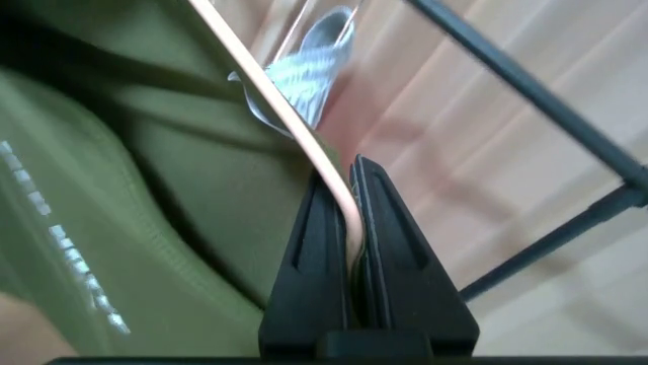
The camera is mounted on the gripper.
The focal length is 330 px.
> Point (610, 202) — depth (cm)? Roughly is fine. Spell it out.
Thirty-four centimetres.
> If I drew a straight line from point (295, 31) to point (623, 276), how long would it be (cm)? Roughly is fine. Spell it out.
Seventy-four centimetres.
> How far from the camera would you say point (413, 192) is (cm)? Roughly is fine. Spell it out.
Seventy centimetres.
